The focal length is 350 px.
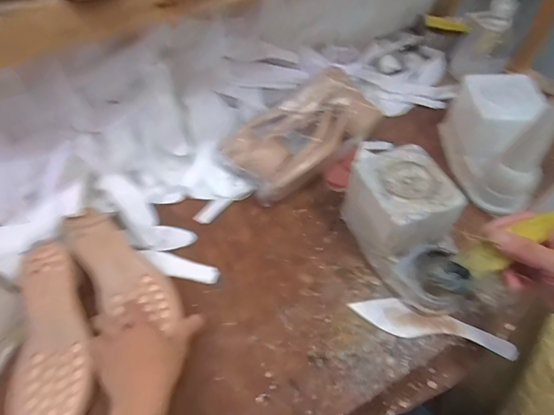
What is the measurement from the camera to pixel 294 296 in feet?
1.561

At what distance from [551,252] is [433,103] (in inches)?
18.01

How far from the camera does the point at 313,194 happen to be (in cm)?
58.0

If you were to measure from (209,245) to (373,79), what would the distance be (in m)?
0.469

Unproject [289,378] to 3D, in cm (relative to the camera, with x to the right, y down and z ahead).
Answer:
(1.5, 20.6, 42.1)

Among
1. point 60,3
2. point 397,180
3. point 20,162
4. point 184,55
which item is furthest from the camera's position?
point 184,55

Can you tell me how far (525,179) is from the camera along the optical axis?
0.479 meters

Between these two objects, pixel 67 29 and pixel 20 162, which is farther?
pixel 20 162

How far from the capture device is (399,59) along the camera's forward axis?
779mm

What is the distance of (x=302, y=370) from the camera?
0.425 metres

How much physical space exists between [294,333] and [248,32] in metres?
0.560

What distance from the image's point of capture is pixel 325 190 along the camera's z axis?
1.899 ft

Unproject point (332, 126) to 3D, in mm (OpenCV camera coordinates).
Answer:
(88, -127, 551)

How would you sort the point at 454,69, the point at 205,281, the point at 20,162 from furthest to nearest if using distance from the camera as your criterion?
the point at 454,69
the point at 20,162
the point at 205,281

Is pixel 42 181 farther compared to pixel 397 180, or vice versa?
pixel 42 181

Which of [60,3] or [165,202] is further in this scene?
[165,202]

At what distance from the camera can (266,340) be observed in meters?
0.446

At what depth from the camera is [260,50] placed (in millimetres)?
702

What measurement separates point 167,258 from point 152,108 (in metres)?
0.249

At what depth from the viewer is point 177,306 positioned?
470mm

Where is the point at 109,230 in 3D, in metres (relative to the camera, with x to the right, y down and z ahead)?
(-0.246, 0.034, 0.513)

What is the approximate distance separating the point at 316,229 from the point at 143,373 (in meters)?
0.297

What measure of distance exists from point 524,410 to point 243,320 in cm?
45.9
